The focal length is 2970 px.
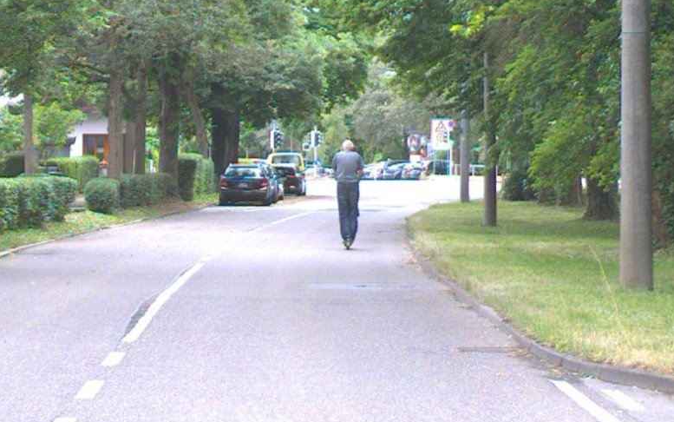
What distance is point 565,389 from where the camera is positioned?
20379 millimetres

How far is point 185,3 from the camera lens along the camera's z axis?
78.1 metres

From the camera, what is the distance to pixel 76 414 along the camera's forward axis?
17.9 metres

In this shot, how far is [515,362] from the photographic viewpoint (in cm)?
2271

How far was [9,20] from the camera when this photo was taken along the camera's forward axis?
1964 inches

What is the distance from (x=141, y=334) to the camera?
25838mm
